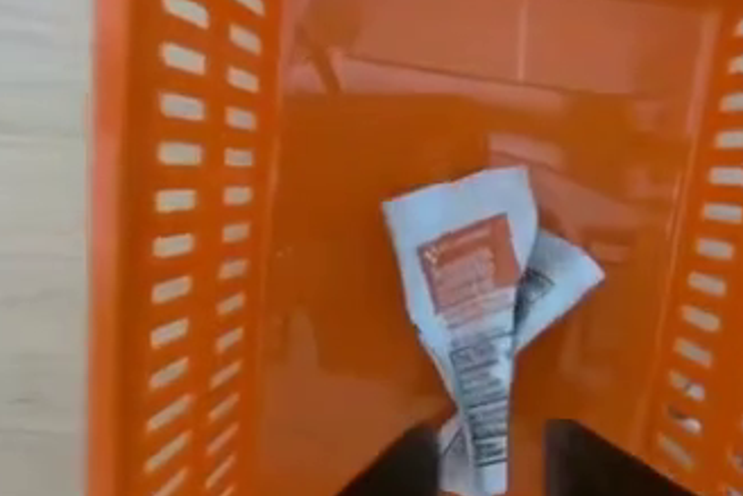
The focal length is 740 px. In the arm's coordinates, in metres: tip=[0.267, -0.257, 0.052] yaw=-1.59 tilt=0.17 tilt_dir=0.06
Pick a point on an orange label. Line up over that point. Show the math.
Orange label: pixel (470, 320)
Going straight down, the gripper lands at: (474, 390)
Gap right in the picture ≈ 0.000 m
Gap up in the picture ≈ 0.013 m
Picture right, in the arm's axes = (cos(yaw), sin(yaw)) = (cos(-1.59), sin(-1.59)) = (-0.019, -1.000)
Picture up, in the arm's axes = (-sin(yaw), cos(yaw)) = (1.000, -0.019)
Move = gap right × picture right + gap up × picture up = 0.000 × (-0.019, -1.000) + 0.013 × (1.000, -0.019) = (0.013, 0.000) m
Target = tip + move = (0.267, -0.257) + (0.013, 0.000) = (0.280, -0.257) m
Distance to move = √(0.013² + 0.000²) = 0.013 m
Lined up before the move (within 0.02 m)? 0.013 < 0.02, so yes
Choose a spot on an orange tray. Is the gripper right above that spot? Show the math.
Orange tray: pixel (180, 252)
Going straight down, the gripper lands at: (474, 390)
Gap right in the picture ≈ -0.048 m
Gap up in the picture ≈ 0.028 m
Picture right, in the arm's axes = (cos(yaw), sin(yaw)) = (cos(-1.59), sin(-1.59)) = (-0.019, -1.000)
Picture up, in the arm's axes = (-sin(yaw), cos(yaw)) = (1.000, -0.019)
Move = gap right × picture right + gap up × picture up = -0.048 × (-0.019, -1.000) + 0.028 × (1.000, -0.019) = (0.029, 0.047) m
Target = tip + move = (0.267, -0.257) + (0.029, 0.047) = (0.296, -0.210) m
Distance to move = √(0.029² + 0.047²) = 0.055 m
Lined up (within 0.02 m)? 0.055 ≥ 0.02, so no
